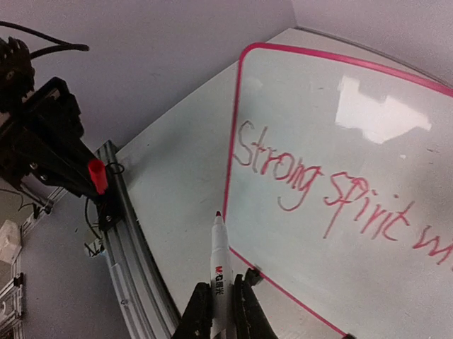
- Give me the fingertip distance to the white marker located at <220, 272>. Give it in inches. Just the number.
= 0.3
